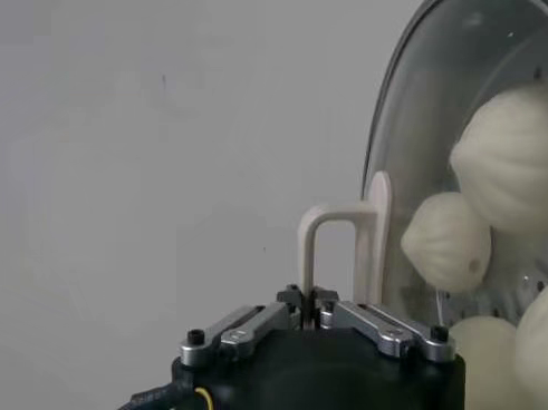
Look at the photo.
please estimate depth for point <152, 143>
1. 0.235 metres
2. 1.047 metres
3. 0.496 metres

3.

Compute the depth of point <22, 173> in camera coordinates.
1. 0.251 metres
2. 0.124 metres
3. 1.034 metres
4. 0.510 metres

4.

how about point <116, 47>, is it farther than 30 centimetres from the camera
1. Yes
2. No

1.

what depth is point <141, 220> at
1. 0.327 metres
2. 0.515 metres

2.

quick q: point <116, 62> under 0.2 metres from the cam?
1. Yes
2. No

2.

